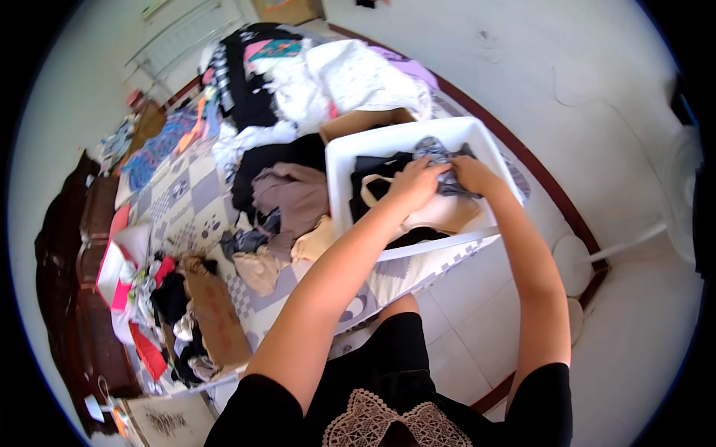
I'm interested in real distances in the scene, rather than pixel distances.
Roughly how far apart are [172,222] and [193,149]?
407 millimetres

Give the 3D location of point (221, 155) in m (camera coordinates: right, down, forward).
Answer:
(-0.649, -0.305, 0.911)

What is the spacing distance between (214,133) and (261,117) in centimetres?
31.7

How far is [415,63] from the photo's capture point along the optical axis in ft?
2.791

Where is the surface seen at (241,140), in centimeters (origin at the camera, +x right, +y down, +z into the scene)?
(-49.9, -34.2, 84.2)

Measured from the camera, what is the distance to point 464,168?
411 mm

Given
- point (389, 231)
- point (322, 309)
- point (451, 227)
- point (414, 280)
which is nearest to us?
point (322, 309)

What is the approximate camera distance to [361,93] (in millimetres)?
673

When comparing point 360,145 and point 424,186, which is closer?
point 424,186

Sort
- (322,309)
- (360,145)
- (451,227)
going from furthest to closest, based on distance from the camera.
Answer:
(360,145)
(451,227)
(322,309)

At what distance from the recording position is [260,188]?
26.03 inches

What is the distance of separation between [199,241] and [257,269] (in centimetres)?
39.7

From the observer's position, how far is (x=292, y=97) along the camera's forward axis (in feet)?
2.751

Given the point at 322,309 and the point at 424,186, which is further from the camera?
the point at 424,186

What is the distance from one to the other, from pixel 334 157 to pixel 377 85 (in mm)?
369

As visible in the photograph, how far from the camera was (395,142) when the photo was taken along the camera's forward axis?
507 millimetres

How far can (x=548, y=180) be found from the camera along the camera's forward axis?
40.01 inches

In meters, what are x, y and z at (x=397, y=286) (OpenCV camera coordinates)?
(0.110, 0.187, 0.634)

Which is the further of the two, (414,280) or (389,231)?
(414,280)

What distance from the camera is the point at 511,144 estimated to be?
1.170 meters

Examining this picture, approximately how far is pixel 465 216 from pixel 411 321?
1.149 ft

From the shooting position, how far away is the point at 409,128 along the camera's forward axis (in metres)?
0.497

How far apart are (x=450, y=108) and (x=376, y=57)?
0.420 metres
